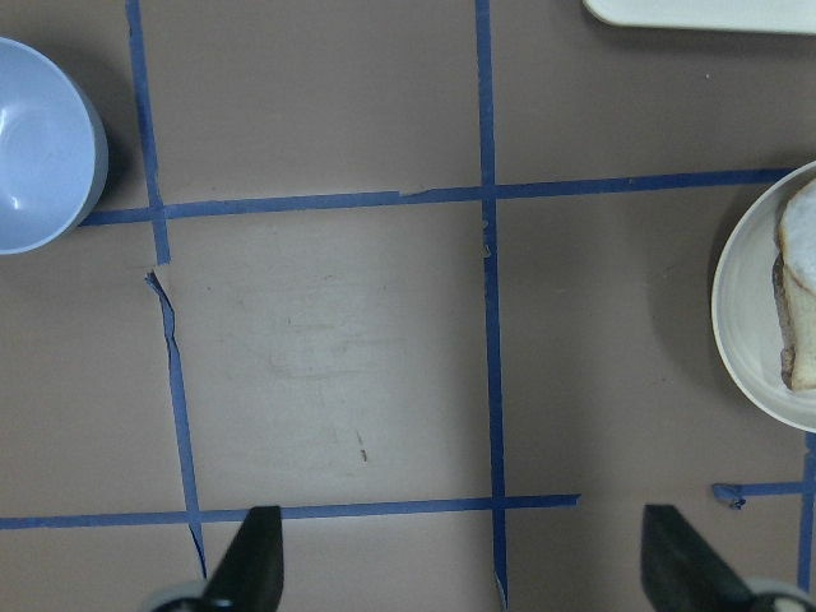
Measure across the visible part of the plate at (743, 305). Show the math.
Actual size ~ 15.1 cm
Opposite edges: (763, 194), (763, 409)
Size in the image = 409 - 194 = 215 px
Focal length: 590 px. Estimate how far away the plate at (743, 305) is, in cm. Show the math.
Distance = focal length * actual size / size in the image = 590 * 15.1 / 215 = 41.4 cm
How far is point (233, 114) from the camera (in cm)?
41.8
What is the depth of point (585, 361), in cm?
44.4
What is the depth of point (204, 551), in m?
0.473
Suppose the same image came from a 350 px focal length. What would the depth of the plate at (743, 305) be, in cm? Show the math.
Distance = focal length * actual size / size in the image = 350 * 15.1 / 215 = 24.6 cm
